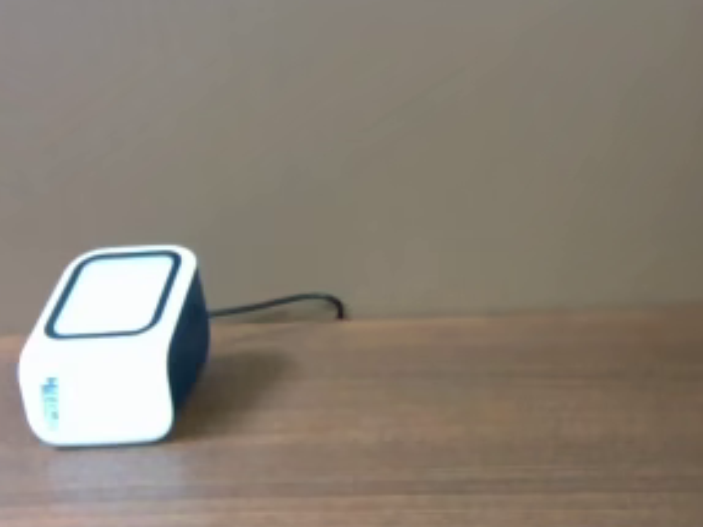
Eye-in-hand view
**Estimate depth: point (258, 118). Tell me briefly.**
Looks like 605 millimetres.

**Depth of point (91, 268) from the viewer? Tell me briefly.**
563 millimetres.

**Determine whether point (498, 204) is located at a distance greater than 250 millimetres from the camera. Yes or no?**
yes

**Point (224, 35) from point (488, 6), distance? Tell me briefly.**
Just about 184 millimetres.

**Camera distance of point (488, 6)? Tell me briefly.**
About 547 millimetres from the camera.

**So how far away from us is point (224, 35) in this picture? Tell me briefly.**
That's 587 millimetres.

